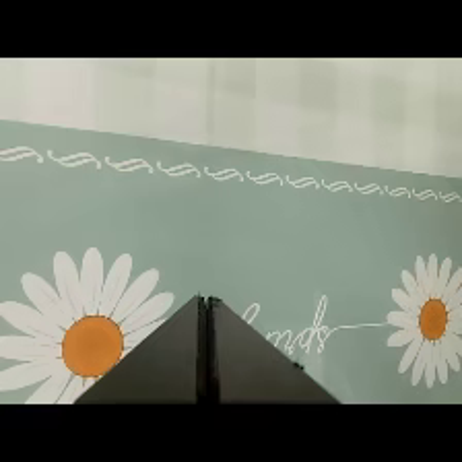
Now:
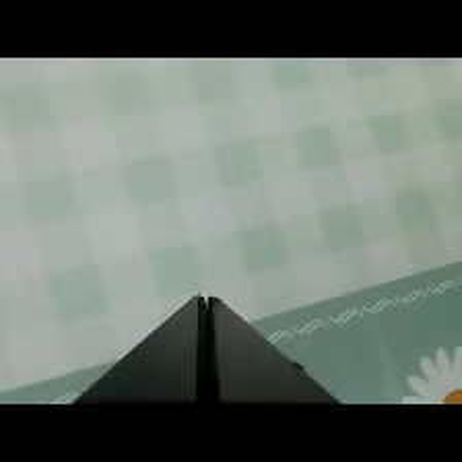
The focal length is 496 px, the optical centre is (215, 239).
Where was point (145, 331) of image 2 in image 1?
[192, 104]
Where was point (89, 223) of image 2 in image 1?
out of view
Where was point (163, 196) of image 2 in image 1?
out of view
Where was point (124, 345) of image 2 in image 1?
[166, 109]
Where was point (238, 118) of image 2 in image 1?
out of view
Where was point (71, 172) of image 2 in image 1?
out of view
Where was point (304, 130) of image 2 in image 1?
out of view
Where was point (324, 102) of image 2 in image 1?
out of view
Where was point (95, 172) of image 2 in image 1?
out of view
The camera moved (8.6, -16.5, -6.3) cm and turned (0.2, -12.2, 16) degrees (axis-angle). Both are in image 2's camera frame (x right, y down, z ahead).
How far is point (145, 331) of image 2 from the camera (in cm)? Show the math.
In image 1: (192, 104)
Lens distortion: small
Corrected for the turn = (192, 104) rotated by (-0.2, 12.2, -16) degrees = (260, 102)
Disparity in y = 102 - 331 = -229 px
Pixels from centre = 102 - 239 = -137 px
Depth = (focal length * move down - pixels from centre * move ahead) / disparity = (496 * (-16.5) - (-137) * (-6.3)) / (-229) = (-8184 - 863.1) / (-229) = -9047.1 / (-229) = 39.5 cm
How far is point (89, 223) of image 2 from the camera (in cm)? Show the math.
In image 1: out of view, so can't triangulate
Estimated depth ≈ 39.7 cm
